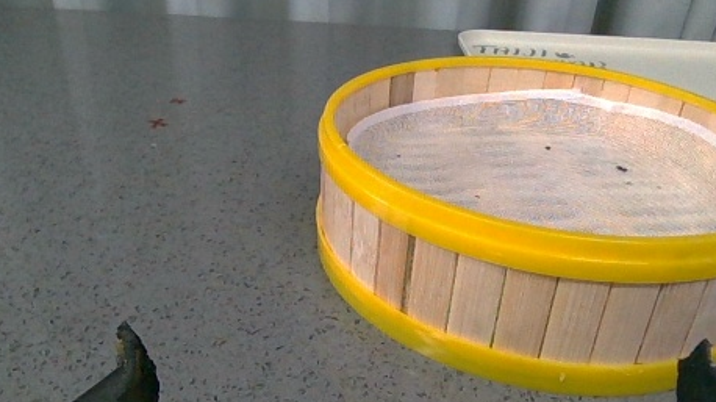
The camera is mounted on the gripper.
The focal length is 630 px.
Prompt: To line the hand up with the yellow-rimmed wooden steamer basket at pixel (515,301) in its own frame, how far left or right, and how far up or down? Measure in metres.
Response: right 0.047 / down 0.056

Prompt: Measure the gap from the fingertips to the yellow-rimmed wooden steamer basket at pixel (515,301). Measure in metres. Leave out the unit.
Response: 0.125

